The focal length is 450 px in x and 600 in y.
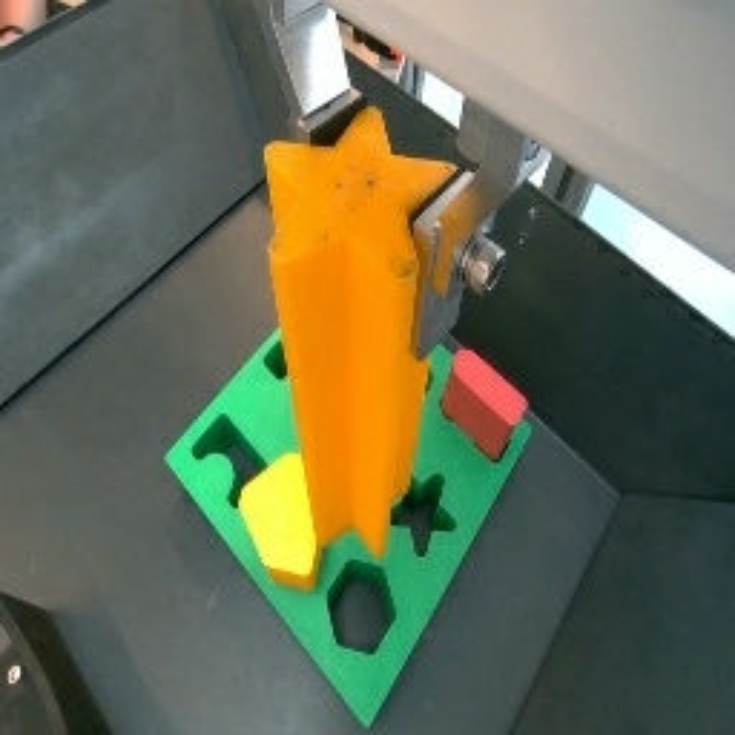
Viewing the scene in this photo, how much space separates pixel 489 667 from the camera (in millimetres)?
367

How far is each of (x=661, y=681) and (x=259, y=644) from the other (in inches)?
11.78

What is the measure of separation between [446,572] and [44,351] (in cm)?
43.2

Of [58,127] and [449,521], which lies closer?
[449,521]

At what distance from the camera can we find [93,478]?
0.42 m

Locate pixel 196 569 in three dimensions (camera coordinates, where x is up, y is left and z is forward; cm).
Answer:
(-13.4, 14.4, 39.4)

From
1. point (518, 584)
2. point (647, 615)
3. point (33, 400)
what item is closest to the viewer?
point (647, 615)

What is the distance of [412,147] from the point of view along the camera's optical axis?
1.456 ft

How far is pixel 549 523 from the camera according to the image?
0.42 metres

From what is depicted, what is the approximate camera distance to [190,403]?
45.8 centimetres

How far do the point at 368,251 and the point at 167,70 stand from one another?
1.689ft

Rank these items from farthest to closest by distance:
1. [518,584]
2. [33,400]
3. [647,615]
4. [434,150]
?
[33,400] → [434,150] → [518,584] → [647,615]

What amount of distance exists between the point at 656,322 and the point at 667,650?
183 millimetres

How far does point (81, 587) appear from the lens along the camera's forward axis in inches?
15.20

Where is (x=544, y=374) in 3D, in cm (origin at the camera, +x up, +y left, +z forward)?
(-0.5, -18.2, 44.1)

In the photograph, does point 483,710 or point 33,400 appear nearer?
point 483,710

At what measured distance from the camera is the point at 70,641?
36.9 centimetres

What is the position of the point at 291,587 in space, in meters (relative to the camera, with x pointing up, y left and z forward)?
(-0.126, 0.052, 0.341)

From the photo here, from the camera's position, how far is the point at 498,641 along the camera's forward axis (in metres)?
0.38

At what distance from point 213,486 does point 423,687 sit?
21.1 cm

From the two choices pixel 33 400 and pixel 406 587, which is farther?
pixel 33 400

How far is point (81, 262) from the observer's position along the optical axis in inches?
18.77

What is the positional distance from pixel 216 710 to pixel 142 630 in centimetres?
8.2
